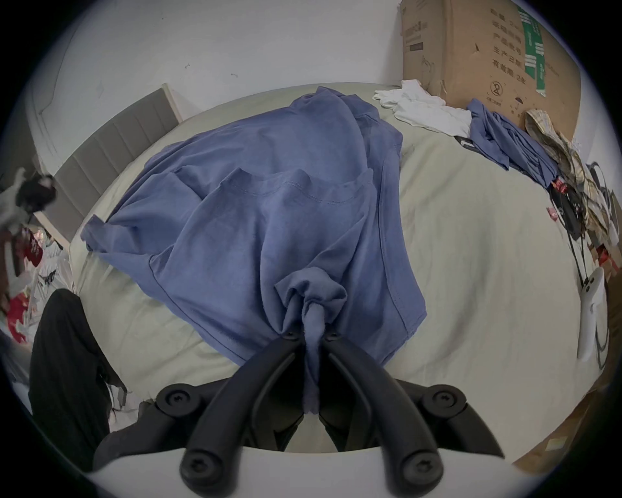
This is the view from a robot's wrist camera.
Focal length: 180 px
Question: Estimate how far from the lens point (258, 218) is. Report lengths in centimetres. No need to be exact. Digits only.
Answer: 16

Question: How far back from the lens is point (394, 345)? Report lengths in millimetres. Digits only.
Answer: 100

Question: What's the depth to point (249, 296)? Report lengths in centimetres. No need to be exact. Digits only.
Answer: 13

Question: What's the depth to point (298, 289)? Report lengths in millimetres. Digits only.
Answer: 112

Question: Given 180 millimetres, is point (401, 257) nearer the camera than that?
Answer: yes

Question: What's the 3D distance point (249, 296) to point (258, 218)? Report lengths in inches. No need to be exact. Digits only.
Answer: 3

